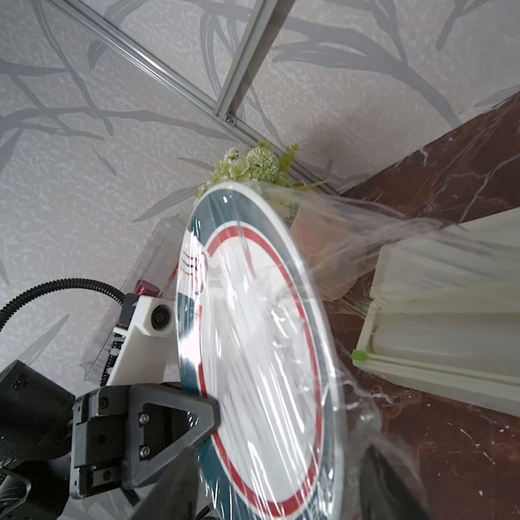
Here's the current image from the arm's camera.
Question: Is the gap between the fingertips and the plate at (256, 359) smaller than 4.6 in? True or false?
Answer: true

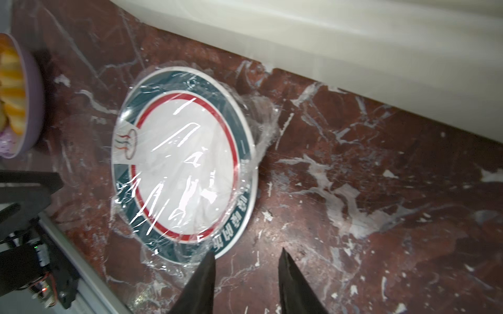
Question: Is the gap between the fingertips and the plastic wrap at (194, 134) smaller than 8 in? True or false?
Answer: true

